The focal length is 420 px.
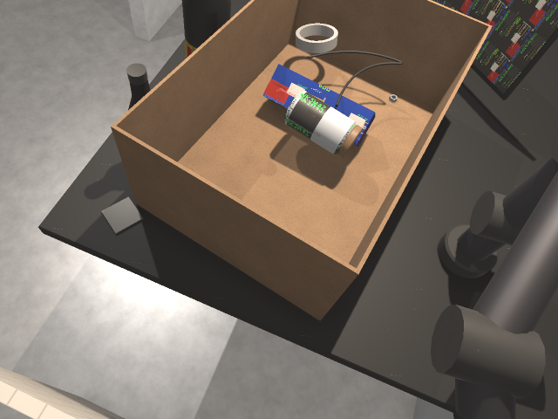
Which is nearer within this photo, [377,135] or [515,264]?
[515,264]

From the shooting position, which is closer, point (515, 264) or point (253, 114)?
point (515, 264)

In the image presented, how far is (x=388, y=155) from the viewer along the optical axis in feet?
2.98

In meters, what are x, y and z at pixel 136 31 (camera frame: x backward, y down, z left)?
(-2.091, -0.910, 0.732)

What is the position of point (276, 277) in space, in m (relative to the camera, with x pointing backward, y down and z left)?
(-0.670, 0.109, 0.004)

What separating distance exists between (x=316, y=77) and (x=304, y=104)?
0.25 metres

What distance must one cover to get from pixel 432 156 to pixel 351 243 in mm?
298

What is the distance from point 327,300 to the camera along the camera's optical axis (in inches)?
24.90

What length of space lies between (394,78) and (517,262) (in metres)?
0.65

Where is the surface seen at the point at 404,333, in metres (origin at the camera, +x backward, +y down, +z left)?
(-0.722, 0.209, -0.212)

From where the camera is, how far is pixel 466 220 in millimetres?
854

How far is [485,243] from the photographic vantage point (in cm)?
71.7

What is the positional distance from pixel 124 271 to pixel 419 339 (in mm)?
1126

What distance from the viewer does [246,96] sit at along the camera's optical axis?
0.94m

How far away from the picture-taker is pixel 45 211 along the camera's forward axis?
1577mm

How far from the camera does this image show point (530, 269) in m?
0.46

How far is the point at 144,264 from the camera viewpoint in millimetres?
718

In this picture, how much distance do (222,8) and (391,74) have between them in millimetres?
452

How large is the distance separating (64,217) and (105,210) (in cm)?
7.2

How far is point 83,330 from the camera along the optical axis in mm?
1382
